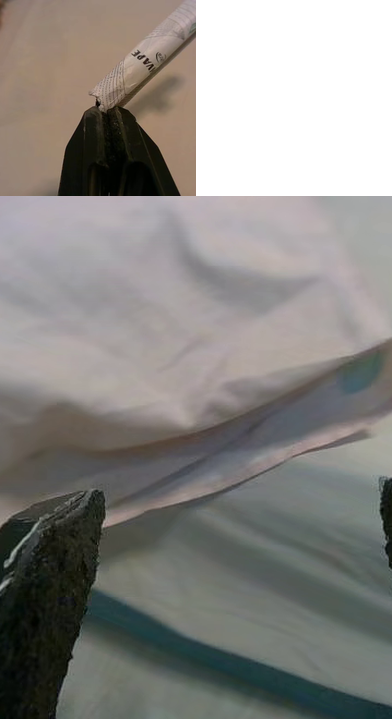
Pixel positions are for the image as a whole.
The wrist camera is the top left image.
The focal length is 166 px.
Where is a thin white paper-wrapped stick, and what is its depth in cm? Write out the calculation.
Location: (152, 53)
Endpoints: (143, 39), (167, 64)
Span in the image = √((167 - 143)² + (64 - 39)²) = 35 px
Real span ≈ 1.9 cm
Distance from the camera = focal length × real span / span in the image = 166 × 1.9 / 35 = 9.0 cm
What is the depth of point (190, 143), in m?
0.14
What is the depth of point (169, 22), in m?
0.09
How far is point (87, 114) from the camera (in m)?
0.08
